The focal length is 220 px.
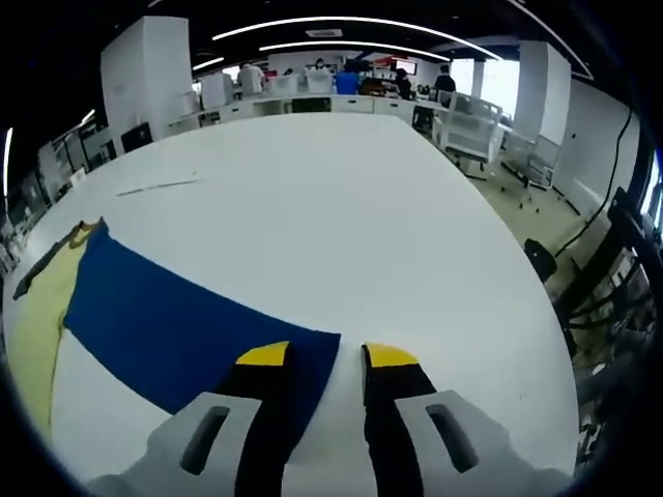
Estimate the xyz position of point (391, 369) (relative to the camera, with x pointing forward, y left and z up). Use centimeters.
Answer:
(7.8, -2.6, -4.9)

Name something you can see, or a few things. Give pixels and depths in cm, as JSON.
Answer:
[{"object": "blue sleeve", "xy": [176, 316], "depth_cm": 13.6}]

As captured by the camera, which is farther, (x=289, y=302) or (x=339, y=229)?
(x=339, y=229)

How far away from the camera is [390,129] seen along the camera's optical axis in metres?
0.527

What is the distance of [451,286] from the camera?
0.155 meters

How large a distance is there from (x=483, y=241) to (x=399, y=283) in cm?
12.1

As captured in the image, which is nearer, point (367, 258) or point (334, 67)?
point (367, 258)

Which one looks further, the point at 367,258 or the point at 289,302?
the point at 367,258

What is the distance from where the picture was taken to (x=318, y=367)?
11.3cm

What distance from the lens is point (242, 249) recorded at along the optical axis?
0.193m

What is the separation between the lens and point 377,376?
0.074 meters

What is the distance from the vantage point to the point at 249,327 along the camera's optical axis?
134mm

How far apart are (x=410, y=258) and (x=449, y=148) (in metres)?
1.778

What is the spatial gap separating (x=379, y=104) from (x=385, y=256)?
83.30 inches

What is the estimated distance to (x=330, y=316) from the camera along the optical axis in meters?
0.143

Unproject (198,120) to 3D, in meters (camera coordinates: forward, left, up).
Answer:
(2.357, 1.847, 1.854)

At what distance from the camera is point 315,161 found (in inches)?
13.54

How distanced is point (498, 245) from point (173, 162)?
679 mm
